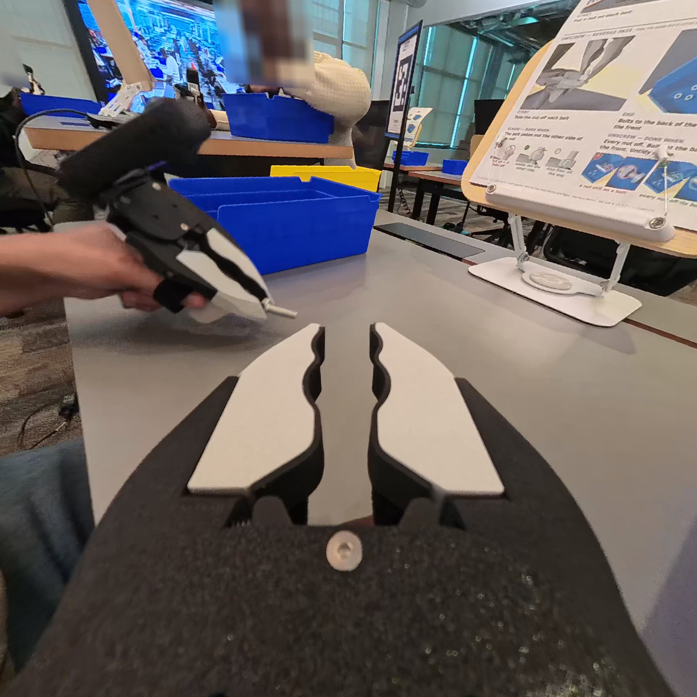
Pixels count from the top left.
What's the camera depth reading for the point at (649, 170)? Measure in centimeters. The estimated depth of the point at (649, 170) from the camera is 32.0 cm.
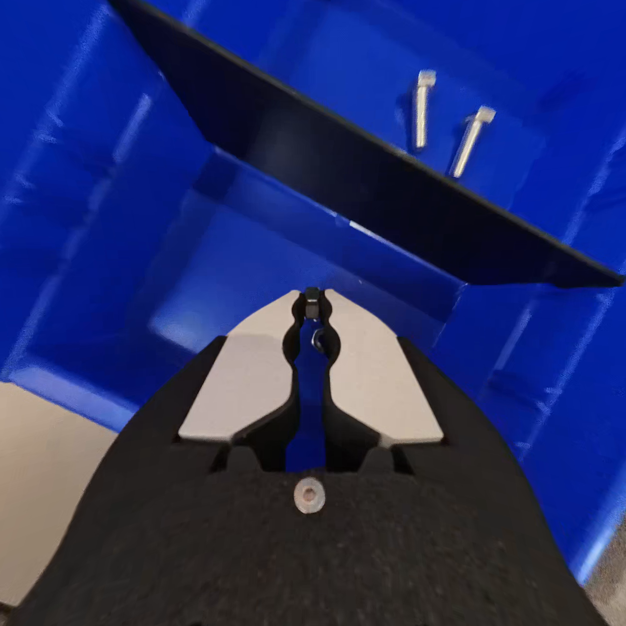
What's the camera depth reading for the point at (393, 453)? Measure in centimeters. The estimated depth of the point at (393, 453) from the camera is 6.2 cm.
